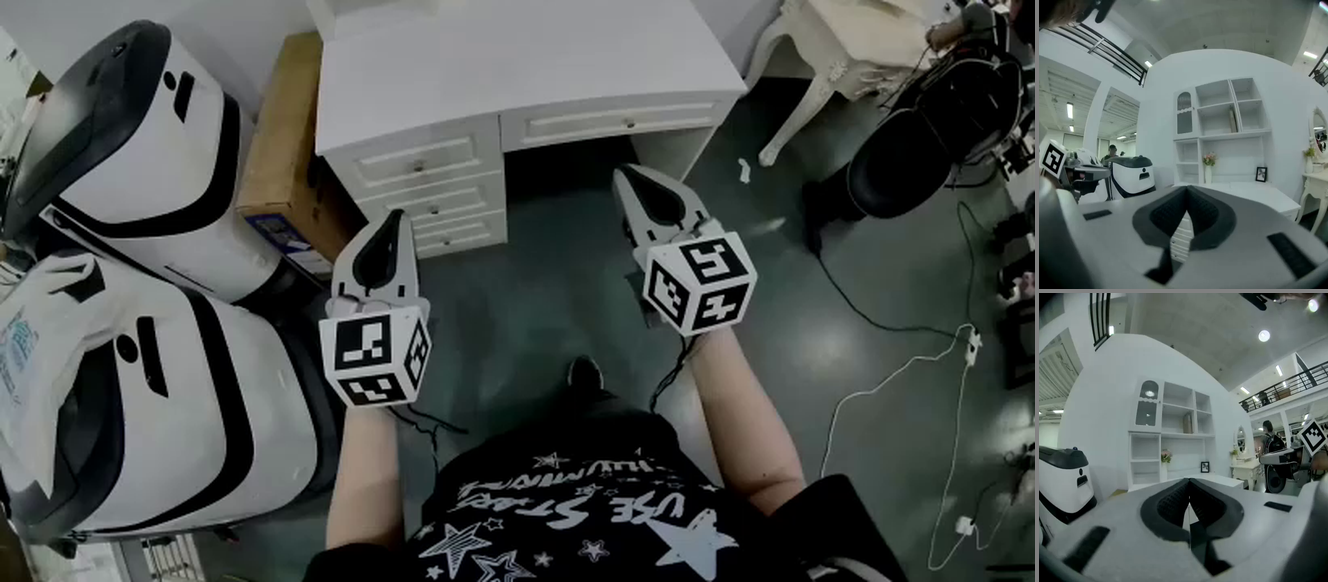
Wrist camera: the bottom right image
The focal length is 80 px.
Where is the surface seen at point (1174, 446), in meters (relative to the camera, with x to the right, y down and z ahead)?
(-0.113, 0.112, 1.085)

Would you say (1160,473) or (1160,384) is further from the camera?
(1160,384)

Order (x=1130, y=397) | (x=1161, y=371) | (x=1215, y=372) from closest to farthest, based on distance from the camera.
(x=1130, y=397)
(x=1161, y=371)
(x=1215, y=372)

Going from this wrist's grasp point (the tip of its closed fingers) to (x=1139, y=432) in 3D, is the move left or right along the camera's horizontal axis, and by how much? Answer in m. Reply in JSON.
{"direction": "left", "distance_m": 0.407}

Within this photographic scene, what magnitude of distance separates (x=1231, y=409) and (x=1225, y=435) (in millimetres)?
776

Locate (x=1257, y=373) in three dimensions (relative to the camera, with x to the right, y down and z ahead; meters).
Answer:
(4.126, -3.703, 3.128)

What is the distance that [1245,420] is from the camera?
2079 mm

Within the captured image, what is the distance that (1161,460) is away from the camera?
89.8 centimetres

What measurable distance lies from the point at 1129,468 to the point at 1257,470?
184.5 cm

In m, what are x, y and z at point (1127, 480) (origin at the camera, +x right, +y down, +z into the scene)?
(-0.624, 0.470, 0.799)

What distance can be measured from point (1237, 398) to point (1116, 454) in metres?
7.43

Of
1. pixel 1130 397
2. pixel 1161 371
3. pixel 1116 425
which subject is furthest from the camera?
pixel 1161 371

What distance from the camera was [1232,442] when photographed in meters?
1.61

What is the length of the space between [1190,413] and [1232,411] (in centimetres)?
135.4

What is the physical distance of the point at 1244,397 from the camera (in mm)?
5297

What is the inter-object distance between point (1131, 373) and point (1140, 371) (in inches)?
5.63

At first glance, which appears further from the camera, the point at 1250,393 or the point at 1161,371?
the point at 1250,393

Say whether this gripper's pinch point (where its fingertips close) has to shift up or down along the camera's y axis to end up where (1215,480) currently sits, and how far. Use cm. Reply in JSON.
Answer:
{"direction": "down", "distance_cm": 41.6}

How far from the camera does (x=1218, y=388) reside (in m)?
1.76

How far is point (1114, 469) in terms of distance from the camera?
0.77 metres

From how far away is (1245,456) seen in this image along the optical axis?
170.6 cm

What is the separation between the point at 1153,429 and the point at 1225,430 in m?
1.36

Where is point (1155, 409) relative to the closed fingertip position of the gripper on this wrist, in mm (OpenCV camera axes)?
(-298, -334, 694)

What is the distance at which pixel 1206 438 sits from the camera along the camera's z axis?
48.73 inches

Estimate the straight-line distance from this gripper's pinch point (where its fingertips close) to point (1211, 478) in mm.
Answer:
939

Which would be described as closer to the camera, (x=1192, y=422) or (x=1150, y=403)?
(x=1150, y=403)

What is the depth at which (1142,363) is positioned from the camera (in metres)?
1.06
